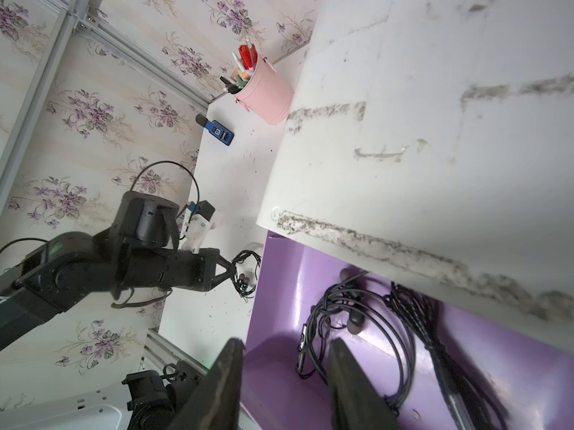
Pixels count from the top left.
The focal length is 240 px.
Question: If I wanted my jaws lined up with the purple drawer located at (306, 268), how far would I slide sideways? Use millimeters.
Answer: 22 mm right

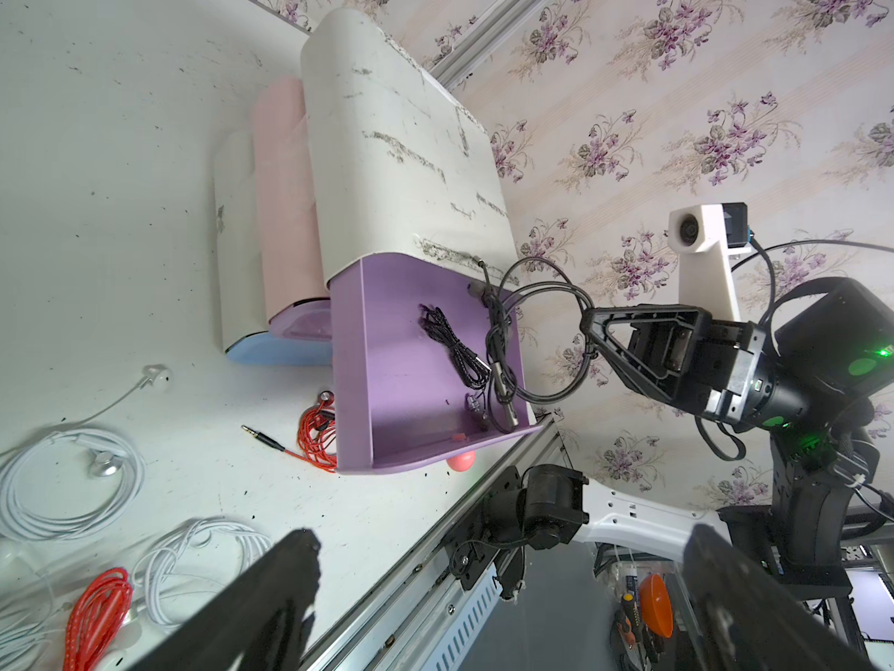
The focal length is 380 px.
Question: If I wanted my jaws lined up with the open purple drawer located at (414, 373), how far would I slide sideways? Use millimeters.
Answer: 74 mm left

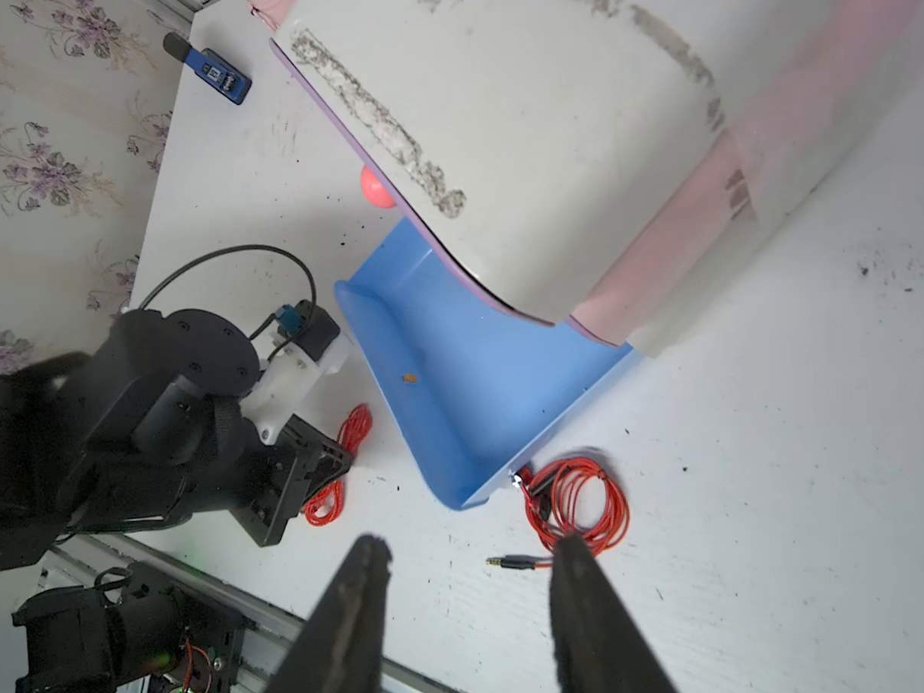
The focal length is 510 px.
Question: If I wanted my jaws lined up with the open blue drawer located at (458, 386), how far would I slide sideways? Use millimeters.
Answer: 2 mm left

